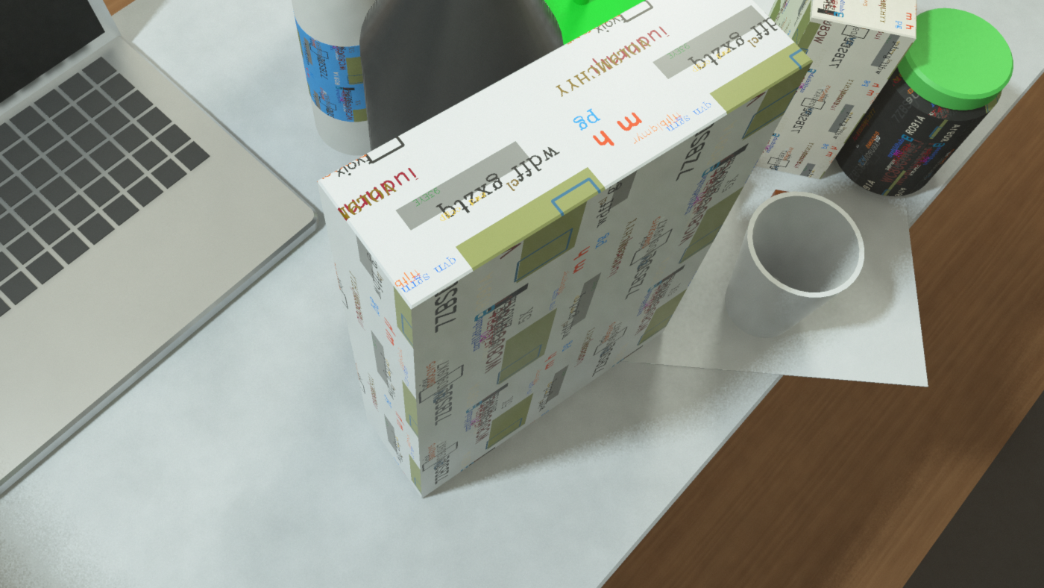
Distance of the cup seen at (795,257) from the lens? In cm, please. 62.4
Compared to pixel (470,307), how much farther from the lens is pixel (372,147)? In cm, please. 11.1
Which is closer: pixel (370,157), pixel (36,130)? pixel (370,157)
